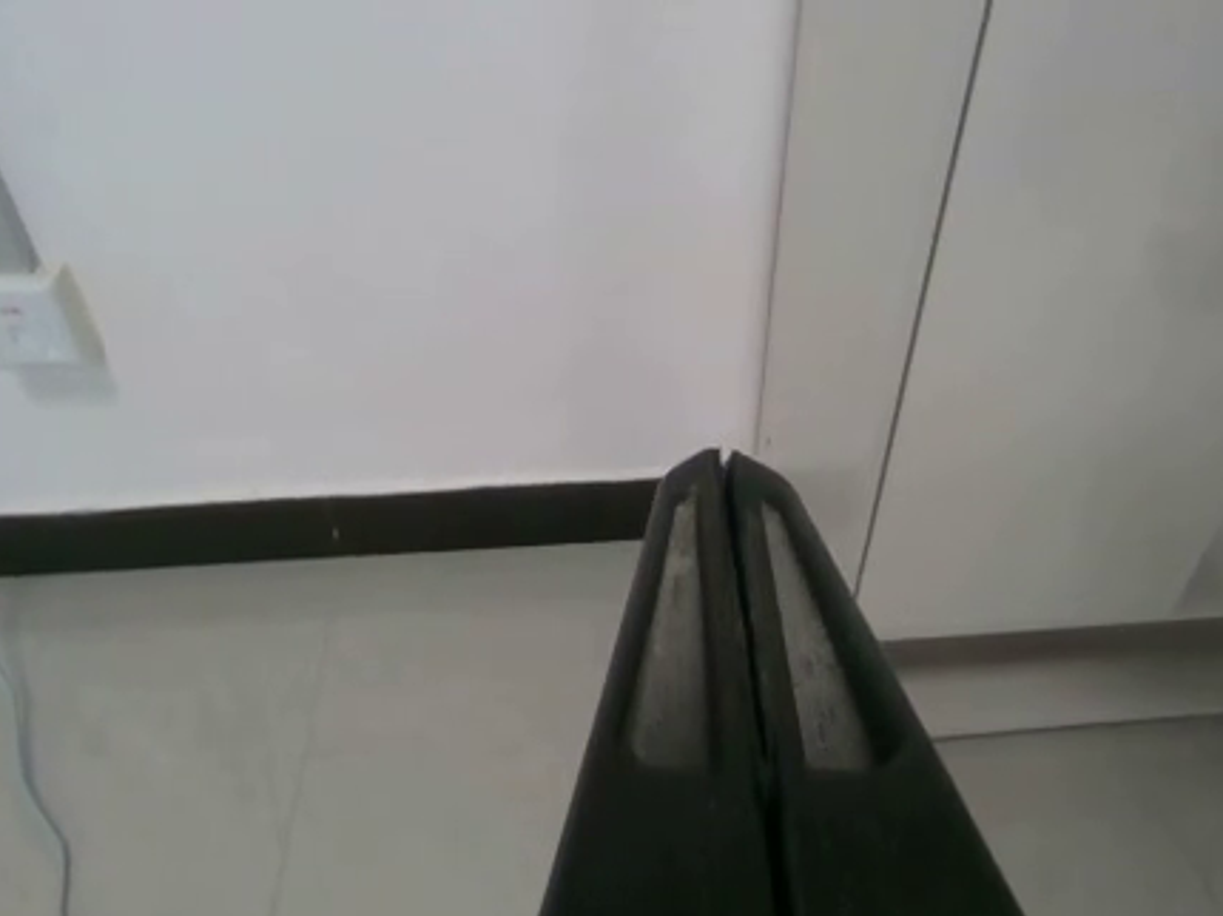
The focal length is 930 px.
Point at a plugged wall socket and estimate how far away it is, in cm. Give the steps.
Position in the image: (29, 314)
Endpoints: (24, 277), (34, 365)
Size in the image = √((34 − 24)² + (365 − 277)²) = 89 px
Actual size ≈ 6.9 cm
Distance from the camera = focal length × actual size / size in the image = 930 × 6.9 / 89 = 72.1 cm
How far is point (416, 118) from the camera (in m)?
0.670
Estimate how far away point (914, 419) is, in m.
0.540
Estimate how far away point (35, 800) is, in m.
0.724
